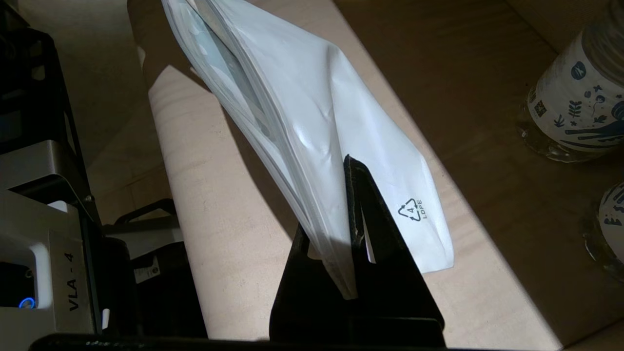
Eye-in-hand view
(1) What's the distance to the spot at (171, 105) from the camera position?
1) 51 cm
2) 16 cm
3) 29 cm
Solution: 3
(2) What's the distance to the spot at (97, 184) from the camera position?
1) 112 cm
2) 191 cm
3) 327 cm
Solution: 1
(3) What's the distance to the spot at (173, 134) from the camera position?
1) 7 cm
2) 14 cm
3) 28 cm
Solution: 3
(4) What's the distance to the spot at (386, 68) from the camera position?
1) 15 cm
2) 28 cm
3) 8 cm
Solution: 2
